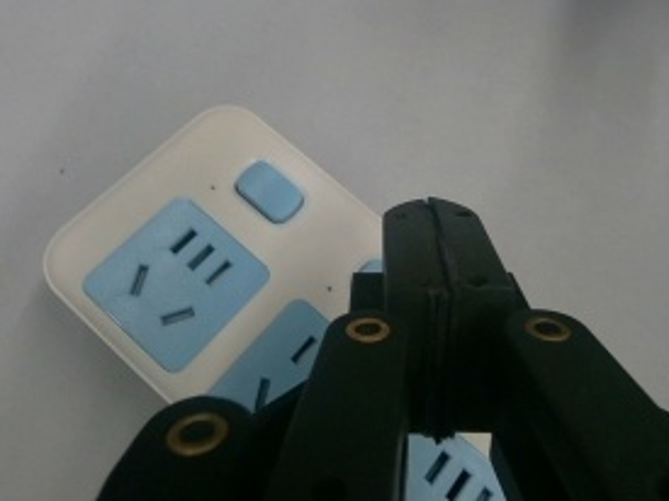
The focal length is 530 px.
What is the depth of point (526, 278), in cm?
17.8
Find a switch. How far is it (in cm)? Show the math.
Position in the image: (268, 188)
Edges: (246, 169), (292, 216)
Size in pixels = √((292 − 246)² + (216 − 169)²) = 66 px
True size ≈ 1.9 cm
Distance from the camera = focal length × true size ÷ size in pixels = 530 × 1.9 ÷ 66 = 15.3 cm
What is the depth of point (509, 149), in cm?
19.6
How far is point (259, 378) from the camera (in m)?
0.127
